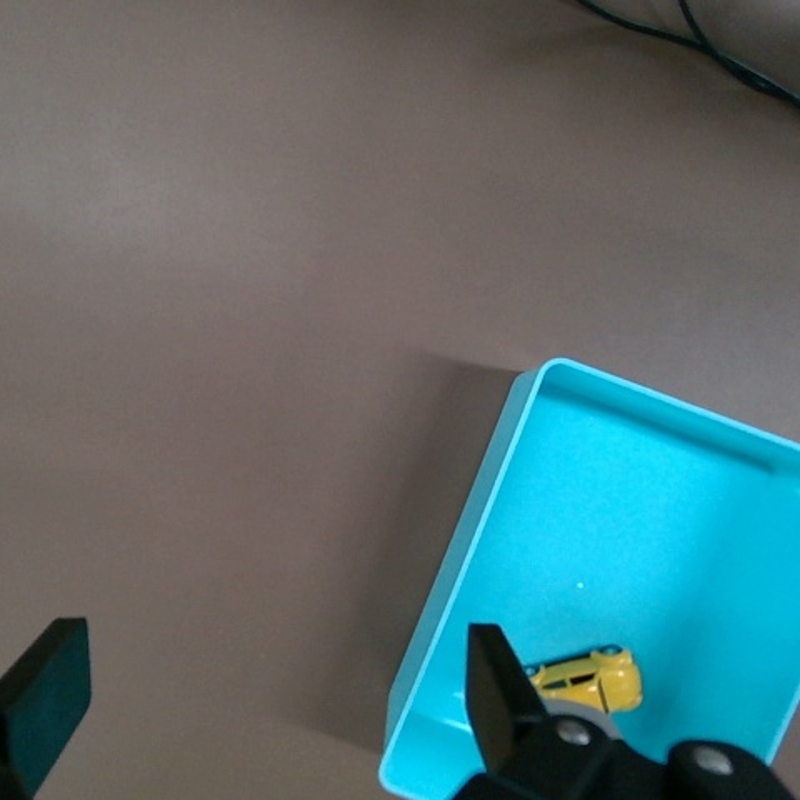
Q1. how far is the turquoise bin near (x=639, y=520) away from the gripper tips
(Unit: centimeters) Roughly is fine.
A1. 44 centimeters

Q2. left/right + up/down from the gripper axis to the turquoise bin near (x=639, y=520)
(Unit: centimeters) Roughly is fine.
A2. Right: 27 centimeters, down: 8 centimeters

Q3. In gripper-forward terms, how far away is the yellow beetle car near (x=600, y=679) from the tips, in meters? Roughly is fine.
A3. 0.31 meters

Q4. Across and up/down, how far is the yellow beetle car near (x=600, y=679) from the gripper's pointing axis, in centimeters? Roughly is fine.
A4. Right: 23 centimeters, down: 19 centimeters

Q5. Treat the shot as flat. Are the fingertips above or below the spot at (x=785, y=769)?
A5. Above

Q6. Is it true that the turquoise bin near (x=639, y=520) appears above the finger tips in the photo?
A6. Yes

